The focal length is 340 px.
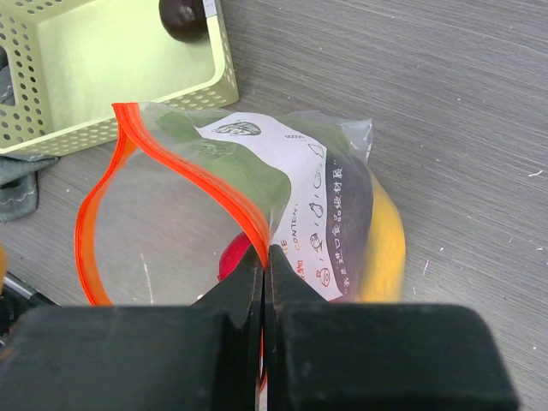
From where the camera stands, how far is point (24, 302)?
0.465m

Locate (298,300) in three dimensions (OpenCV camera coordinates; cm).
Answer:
(0.7, 2.3, 8.4)

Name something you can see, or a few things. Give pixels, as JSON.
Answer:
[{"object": "yellow banana", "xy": [385, 248]}, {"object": "white label", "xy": [300, 198]}, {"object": "red-orange zipper", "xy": [188, 167]}]

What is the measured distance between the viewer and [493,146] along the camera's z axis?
33.0 cm

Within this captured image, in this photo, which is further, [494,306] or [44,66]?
[44,66]

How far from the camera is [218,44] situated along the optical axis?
0.312 m

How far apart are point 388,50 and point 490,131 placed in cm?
13.2

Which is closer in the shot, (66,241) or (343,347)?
(343,347)

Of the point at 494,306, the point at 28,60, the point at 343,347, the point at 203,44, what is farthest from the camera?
the point at 28,60

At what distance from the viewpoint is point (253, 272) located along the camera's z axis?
10.7cm

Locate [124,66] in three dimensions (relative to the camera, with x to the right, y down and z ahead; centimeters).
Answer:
(-18.7, -18.5, 43.0)

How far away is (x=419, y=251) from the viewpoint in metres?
0.347

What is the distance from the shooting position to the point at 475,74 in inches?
13.12

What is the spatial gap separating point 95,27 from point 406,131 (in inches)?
16.37

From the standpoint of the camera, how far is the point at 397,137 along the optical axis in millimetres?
352

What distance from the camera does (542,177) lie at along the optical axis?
0.320m

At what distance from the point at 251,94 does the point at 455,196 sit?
24.8 cm

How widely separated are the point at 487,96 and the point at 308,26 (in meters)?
0.201
